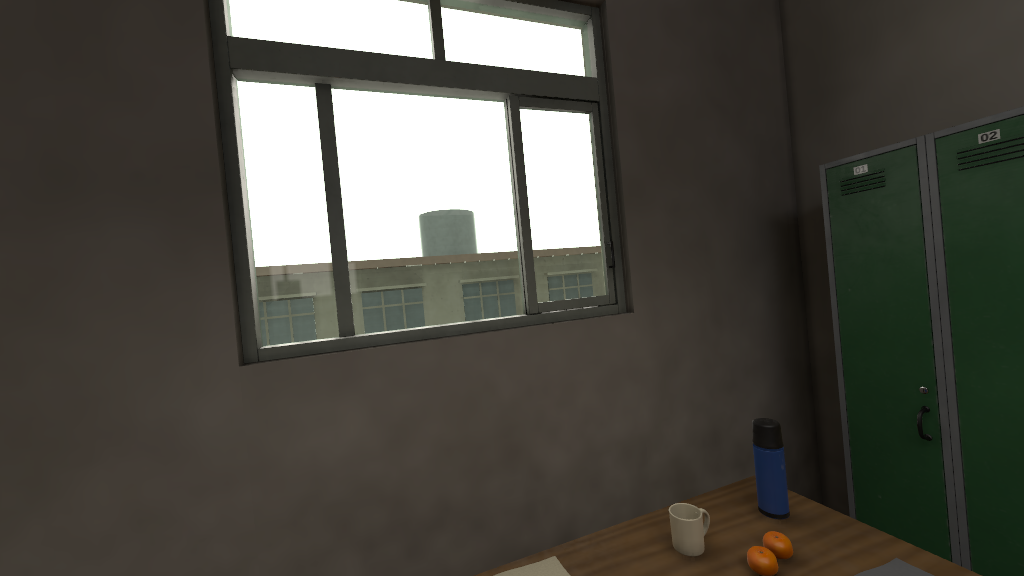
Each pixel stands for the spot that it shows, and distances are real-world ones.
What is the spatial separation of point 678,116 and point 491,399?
145.5cm

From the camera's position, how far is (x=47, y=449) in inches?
40.09

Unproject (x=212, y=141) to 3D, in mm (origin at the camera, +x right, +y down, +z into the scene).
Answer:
(-865, -423, 1160)

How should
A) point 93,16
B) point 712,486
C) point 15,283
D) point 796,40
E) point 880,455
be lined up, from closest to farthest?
point 15,283, point 93,16, point 880,455, point 712,486, point 796,40

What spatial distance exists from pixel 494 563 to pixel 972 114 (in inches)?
92.38

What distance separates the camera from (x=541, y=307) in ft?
5.196

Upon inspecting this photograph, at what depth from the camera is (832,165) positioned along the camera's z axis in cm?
145.4

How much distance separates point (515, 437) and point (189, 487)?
97.6cm

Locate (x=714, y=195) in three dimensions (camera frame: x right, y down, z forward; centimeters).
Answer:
(92.9, -42.4, 184.2)

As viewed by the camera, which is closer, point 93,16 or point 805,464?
point 93,16

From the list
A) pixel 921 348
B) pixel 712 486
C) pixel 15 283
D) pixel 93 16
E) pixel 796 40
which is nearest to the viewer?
pixel 15 283

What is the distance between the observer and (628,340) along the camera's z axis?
165.4 centimetres

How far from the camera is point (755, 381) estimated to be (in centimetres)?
190.4

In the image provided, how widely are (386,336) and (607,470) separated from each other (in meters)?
1.013

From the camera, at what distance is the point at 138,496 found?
108.0cm

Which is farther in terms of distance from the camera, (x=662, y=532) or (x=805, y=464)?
(x=805, y=464)

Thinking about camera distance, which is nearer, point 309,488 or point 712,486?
point 309,488

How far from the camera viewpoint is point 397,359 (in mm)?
1327

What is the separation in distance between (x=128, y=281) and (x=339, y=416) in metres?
0.672

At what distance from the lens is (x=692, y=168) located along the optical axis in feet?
5.904

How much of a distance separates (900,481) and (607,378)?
1.001 meters

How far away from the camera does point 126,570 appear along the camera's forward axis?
1.067 meters

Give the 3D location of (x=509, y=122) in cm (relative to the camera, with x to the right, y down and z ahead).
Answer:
(-1.0, -65.1, 157.9)
